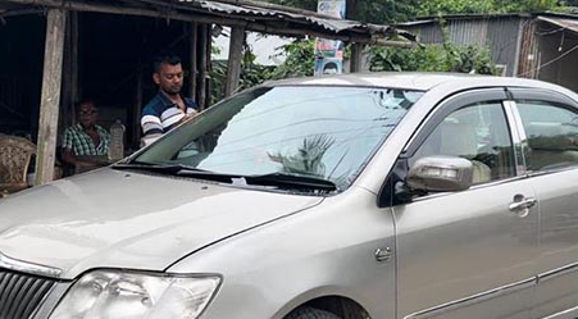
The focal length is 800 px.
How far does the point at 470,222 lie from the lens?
3.87 meters

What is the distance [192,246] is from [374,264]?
2.81 feet

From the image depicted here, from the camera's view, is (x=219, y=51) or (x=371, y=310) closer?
(x=371, y=310)

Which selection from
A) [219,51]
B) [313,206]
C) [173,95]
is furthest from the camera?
[219,51]

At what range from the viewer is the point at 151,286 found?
276cm

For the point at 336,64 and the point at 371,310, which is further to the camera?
the point at 336,64

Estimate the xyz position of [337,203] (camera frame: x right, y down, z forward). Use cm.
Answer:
(20, 18, 337)

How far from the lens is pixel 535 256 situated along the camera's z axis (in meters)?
4.28

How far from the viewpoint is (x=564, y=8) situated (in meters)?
29.0

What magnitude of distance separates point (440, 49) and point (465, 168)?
14.4 meters

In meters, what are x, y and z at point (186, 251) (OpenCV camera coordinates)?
(-0.37, 0.33, 2.87)

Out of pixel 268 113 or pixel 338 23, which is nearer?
pixel 268 113

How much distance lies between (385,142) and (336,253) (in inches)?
28.5

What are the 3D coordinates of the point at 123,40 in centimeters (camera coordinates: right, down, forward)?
(-227, -164, 1088)

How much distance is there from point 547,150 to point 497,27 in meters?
14.6

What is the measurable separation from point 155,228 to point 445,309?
149cm

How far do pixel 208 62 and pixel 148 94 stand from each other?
98 cm

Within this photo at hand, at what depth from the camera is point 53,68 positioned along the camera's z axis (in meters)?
6.18

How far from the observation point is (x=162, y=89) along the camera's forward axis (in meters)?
6.80

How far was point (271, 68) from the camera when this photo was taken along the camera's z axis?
1599 centimetres

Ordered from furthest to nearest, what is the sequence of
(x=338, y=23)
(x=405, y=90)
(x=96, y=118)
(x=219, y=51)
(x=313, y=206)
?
(x=219, y=51), (x=96, y=118), (x=338, y=23), (x=405, y=90), (x=313, y=206)

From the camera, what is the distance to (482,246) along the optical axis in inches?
154

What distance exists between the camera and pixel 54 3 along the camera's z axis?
5972 millimetres
